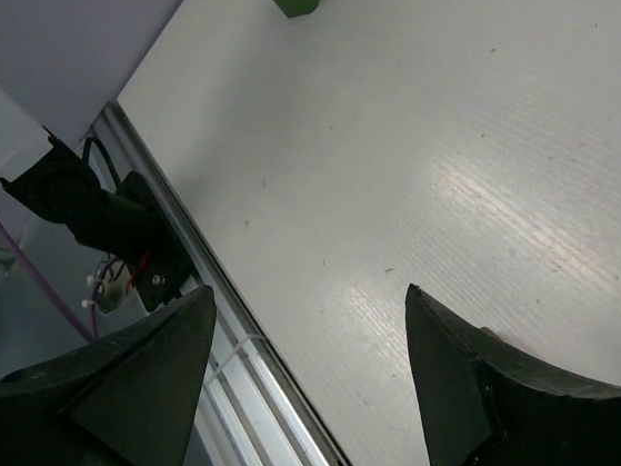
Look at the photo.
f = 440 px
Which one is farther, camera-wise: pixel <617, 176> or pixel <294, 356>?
pixel <294, 356>
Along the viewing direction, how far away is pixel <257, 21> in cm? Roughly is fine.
52
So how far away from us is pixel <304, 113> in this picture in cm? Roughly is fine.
42
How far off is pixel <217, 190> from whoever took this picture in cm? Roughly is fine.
46
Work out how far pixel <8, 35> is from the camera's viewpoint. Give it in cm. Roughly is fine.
58
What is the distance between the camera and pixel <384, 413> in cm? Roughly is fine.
28
